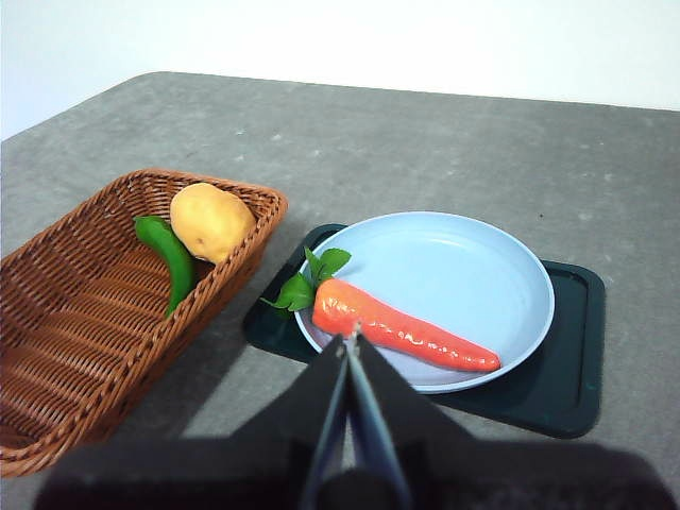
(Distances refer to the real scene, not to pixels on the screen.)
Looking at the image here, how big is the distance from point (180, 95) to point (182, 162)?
261 millimetres

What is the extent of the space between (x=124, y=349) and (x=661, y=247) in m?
0.46

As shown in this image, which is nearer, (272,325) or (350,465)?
(350,465)

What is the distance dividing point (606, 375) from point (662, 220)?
0.669ft

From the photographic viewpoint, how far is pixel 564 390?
317mm

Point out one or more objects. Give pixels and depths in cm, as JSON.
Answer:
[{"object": "plate", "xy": [499, 271], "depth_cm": 39.6}]

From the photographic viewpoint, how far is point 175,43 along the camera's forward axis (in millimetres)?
894

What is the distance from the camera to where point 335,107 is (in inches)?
28.72

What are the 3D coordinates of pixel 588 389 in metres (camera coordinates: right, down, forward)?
(0.156, 0.089, 0.314)

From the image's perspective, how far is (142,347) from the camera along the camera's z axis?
0.31 meters

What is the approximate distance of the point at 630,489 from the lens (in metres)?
0.05

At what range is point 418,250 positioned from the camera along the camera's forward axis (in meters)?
0.43

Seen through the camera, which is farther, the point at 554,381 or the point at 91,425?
the point at 554,381

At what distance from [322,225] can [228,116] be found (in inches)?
13.95

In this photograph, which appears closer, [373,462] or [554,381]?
[373,462]

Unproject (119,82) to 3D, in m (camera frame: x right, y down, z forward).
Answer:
(-0.481, -0.361, 1.014)

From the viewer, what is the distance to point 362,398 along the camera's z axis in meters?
0.10

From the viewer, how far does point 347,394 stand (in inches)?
4.49
